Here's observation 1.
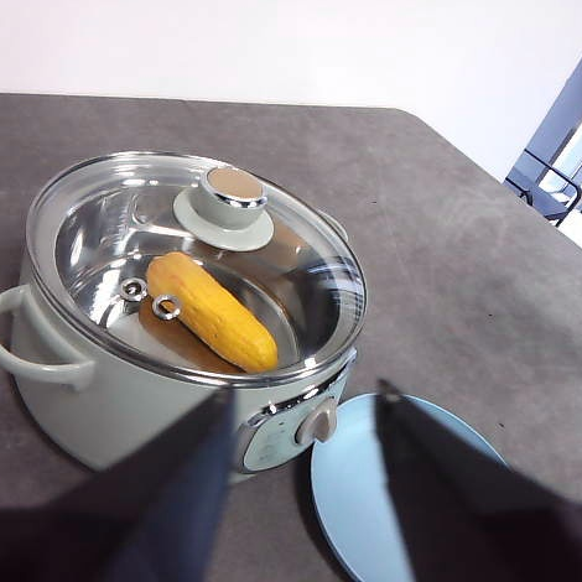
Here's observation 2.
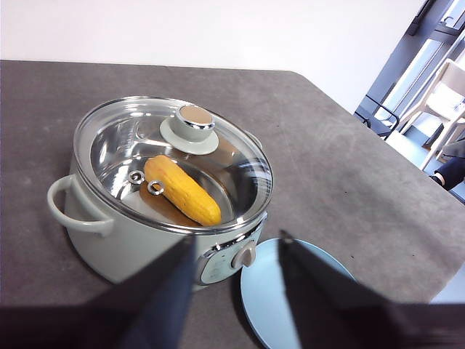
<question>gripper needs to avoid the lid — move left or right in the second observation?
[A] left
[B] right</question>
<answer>B</answer>
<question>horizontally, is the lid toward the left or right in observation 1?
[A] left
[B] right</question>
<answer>A</answer>
